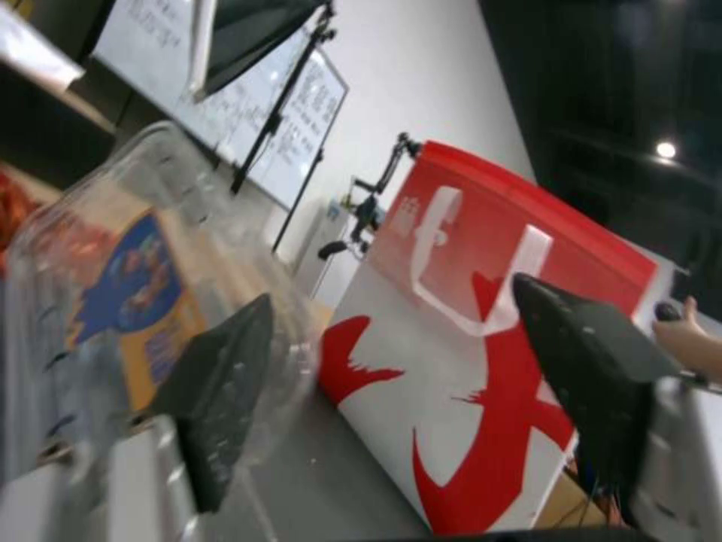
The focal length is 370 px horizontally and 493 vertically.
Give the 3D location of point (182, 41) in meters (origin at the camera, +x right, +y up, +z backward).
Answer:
(-0.990, 0.964, -2.005)

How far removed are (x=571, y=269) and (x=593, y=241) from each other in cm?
2.8

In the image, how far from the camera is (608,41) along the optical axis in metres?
3.621

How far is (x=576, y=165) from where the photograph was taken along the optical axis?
194.68 inches

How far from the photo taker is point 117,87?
6.848 feet

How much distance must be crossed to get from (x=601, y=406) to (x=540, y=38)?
4.865 meters

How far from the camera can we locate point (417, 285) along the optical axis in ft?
1.240

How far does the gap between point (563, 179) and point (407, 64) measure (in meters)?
3.265

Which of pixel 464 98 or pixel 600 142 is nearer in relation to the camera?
pixel 464 98

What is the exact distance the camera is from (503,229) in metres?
0.370

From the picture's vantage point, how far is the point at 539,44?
4131 millimetres

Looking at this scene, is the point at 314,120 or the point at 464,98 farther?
the point at 464,98

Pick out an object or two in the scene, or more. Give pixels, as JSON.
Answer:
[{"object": "clear lid", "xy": [136, 302]}]

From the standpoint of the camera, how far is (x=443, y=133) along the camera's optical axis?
12.346ft

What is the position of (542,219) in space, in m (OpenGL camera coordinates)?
(0.178, 0.040, -0.355)

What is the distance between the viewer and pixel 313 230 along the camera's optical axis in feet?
10.592

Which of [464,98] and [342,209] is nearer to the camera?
[342,209]

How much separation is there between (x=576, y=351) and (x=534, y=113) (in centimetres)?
534.6
